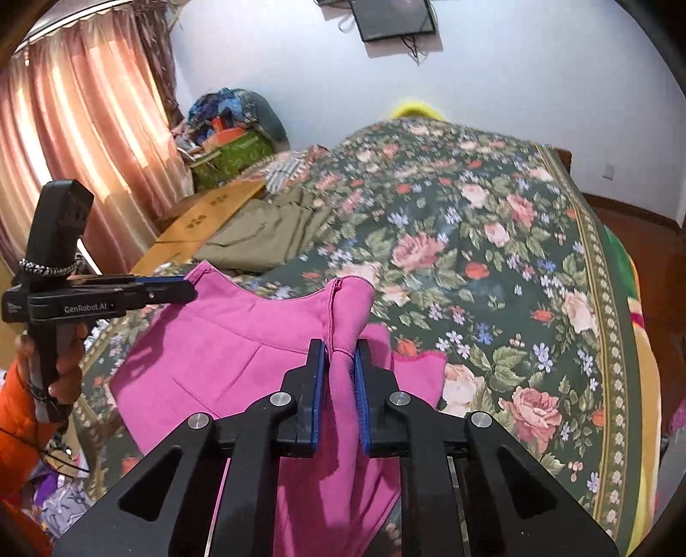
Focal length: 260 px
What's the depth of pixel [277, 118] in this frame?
1499 mm, roughly.
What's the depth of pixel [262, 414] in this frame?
69 mm, roughly.
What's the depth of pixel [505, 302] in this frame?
227 mm, roughly.
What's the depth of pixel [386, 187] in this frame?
380 mm, roughly.
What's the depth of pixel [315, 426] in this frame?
71 mm, roughly.
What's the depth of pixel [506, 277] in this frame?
244 mm, roughly.
